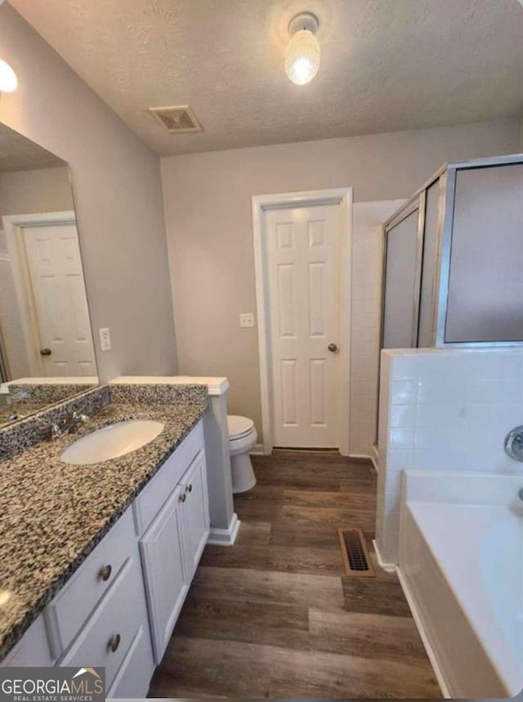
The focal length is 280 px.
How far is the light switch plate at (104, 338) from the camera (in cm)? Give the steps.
Edge pixels: (103, 327), (106, 351)
True size ≈ 13.1 cm
Size in pixels = √((106 - 103)² + (351 - 327)²) = 24 px
Depth = focal length · true size / size in pixels = 280 · 13.1 / 24 = 152.8 cm
